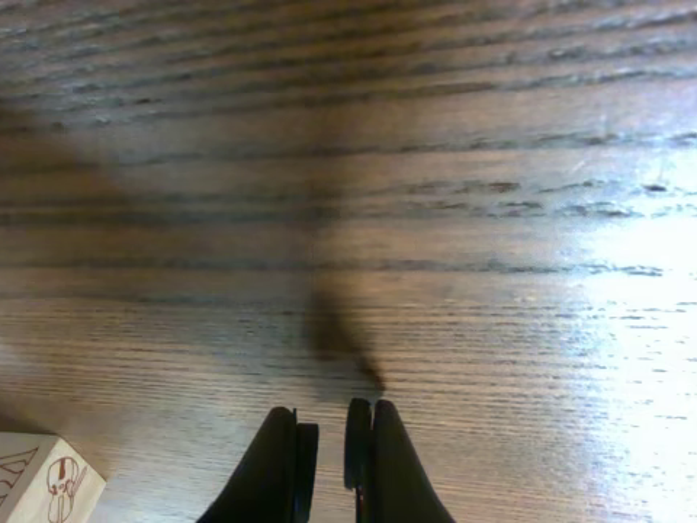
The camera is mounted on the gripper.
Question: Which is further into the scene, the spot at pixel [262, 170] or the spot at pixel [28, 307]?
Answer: the spot at pixel [28, 307]

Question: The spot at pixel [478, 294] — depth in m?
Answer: around 0.079 m

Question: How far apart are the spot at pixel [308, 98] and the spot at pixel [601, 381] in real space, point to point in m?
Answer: around 0.070 m

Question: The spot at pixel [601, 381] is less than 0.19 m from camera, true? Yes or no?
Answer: yes

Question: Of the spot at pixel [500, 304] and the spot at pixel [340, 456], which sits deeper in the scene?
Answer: the spot at pixel [340, 456]

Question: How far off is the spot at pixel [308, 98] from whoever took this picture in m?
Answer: around 0.062 m

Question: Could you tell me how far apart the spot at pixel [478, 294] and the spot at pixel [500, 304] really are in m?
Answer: around 0.004 m

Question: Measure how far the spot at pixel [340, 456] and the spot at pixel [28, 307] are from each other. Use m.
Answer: around 0.083 m

